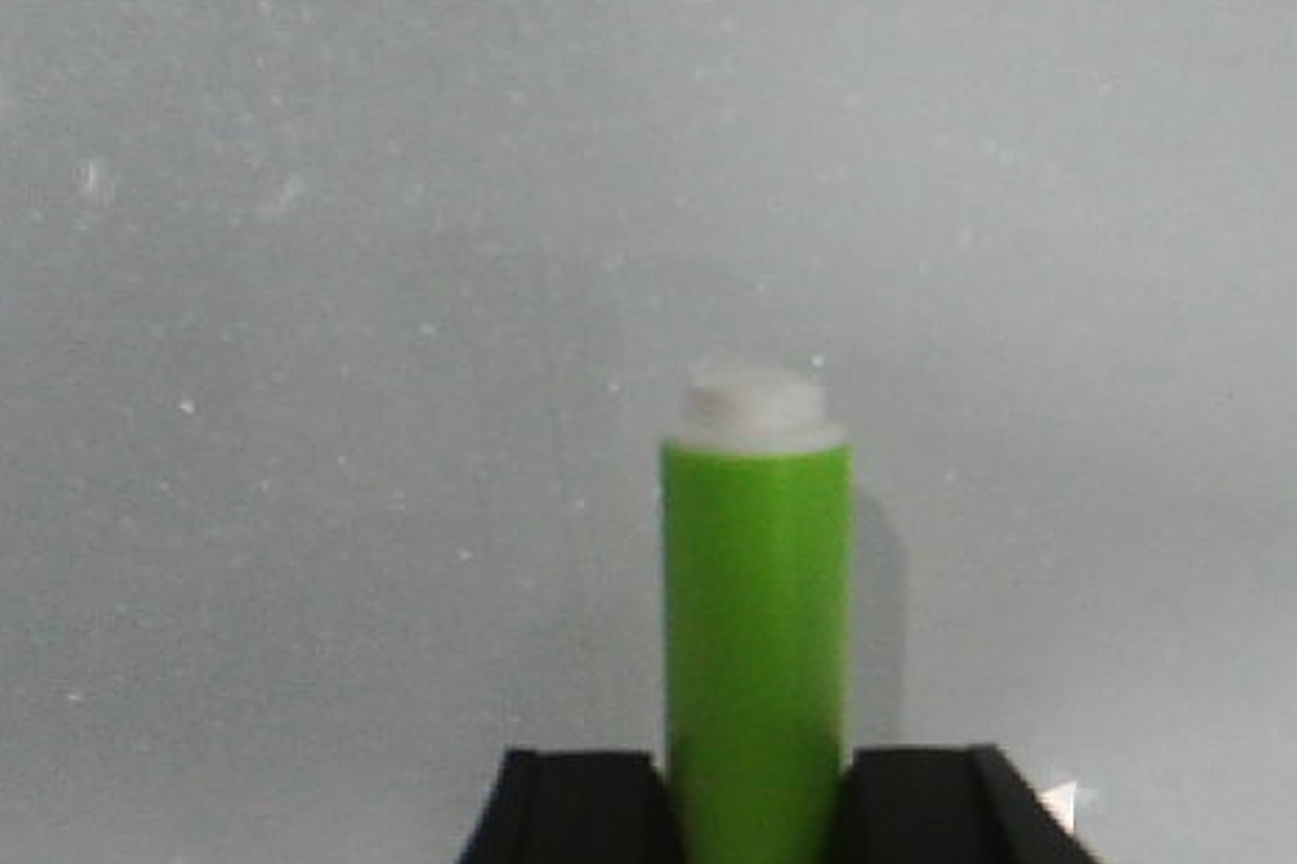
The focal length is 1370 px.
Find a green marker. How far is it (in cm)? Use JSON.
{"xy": [756, 471], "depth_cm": 10.0}
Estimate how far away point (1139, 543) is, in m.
0.139
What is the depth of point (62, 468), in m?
0.134
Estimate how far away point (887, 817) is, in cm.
10.3
